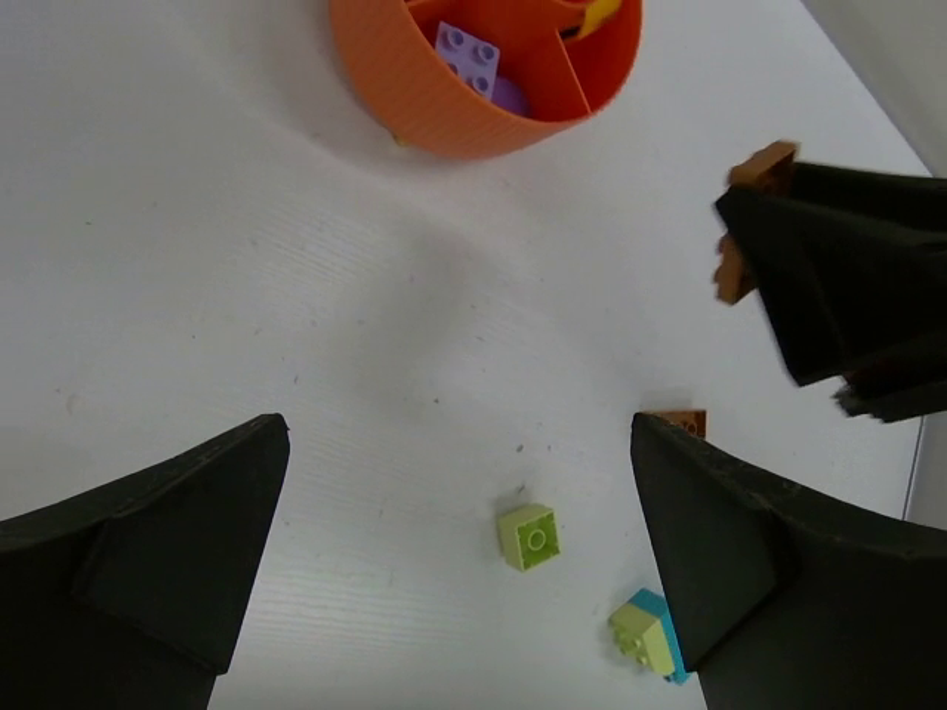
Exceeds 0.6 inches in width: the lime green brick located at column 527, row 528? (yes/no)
yes

